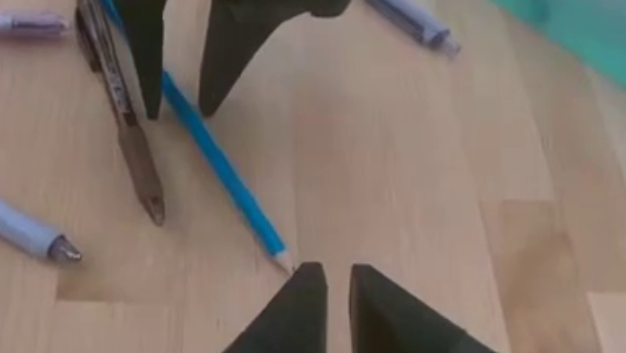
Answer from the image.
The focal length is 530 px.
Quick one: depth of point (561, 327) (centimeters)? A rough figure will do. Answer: In this image, the depth of point (561, 327) is roughly 24 cm.
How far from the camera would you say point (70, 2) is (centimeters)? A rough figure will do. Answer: The distance from the camera to point (70, 2) is 26 cm.
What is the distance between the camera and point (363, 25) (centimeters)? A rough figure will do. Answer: Point (363, 25) appears at a camera distance of 31 cm.
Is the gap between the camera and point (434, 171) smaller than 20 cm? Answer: no
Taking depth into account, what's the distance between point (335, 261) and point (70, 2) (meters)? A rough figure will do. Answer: As the crow flies, point (335, 261) to point (70, 2) is 0.18 m.
